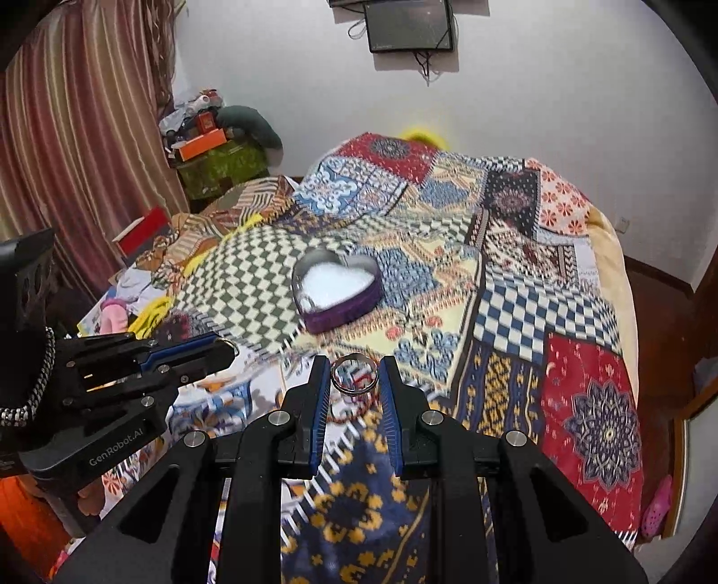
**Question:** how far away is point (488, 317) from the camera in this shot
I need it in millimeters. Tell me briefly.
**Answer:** The distance between the lens and point (488, 317) is 255 millimetres.

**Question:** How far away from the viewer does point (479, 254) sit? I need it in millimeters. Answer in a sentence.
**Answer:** In this image, the depth of point (479, 254) is roughly 347 millimetres.

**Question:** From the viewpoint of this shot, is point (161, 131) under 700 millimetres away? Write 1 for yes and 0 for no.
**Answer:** 0

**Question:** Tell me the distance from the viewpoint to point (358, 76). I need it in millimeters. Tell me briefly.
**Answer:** In camera coordinates, point (358, 76) has a depth of 1106 millimetres.

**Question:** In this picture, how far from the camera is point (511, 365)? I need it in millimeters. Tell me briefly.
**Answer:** Point (511, 365) appears at a camera distance of 226 millimetres.

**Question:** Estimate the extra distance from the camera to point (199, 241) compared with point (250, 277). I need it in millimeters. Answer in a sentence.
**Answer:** Seen from the camera, point (199, 241) lies further off than point (250, 277) by about 474 millimetres.

